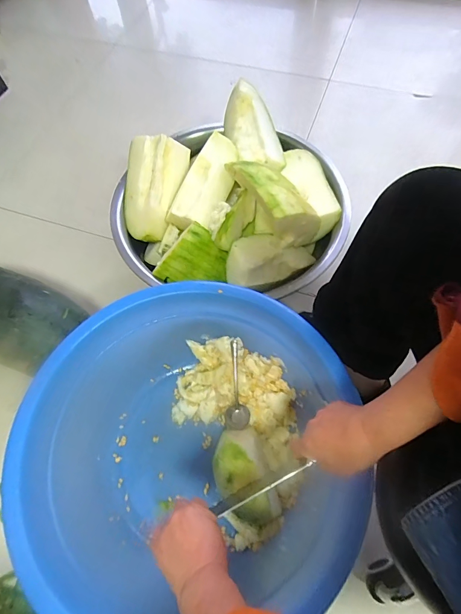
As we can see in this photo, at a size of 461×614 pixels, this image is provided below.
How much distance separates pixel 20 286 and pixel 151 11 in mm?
1750

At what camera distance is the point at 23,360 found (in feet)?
2.017

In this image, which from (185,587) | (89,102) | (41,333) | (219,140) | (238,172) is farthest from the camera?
(89,102)

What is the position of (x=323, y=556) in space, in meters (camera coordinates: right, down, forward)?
(0.115, 0.309, 0.439)

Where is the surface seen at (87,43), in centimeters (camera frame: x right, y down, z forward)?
(-50.7, -93.5, 125.6)

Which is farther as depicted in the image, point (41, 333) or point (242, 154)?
point (242, 154)

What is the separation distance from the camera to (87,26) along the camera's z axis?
150.6 cm

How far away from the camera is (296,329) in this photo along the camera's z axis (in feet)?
1.856

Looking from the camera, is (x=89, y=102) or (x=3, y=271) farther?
(x=89, y=102)

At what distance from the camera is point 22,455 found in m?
0.503

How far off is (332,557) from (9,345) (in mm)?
577

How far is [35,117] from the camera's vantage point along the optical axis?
1.132m

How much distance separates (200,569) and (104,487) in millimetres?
339

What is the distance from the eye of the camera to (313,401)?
587 mm

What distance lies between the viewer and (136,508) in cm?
62.3

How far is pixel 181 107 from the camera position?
1230 mm

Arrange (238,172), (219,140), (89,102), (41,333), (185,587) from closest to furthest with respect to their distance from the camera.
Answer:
(185,587) < (41,333) < (238,172) < (219,140) < (89,102)

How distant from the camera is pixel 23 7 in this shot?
1.400m

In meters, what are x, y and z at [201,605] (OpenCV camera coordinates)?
(-0.026, 0.270, 0.320)

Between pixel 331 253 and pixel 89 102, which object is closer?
pixel 331 253

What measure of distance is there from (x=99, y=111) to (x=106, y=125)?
0.177 feet

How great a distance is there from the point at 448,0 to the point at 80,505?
191.6cm

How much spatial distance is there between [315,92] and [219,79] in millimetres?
318
